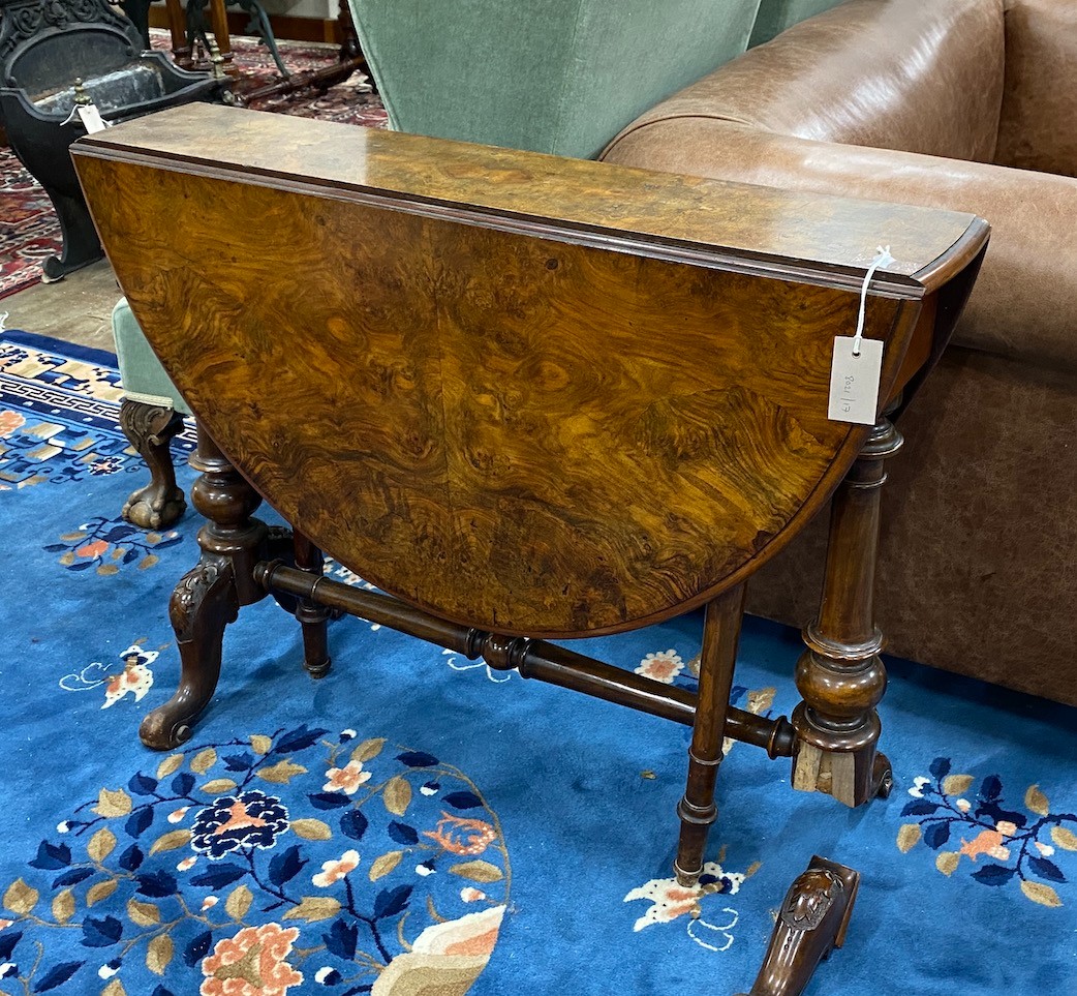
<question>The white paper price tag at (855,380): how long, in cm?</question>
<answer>7 cm</answer>
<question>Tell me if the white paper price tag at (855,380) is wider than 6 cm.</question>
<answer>no</answer>
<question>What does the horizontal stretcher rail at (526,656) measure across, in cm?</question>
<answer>3 cm</answer>
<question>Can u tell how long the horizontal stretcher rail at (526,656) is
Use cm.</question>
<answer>61 cm</answer>
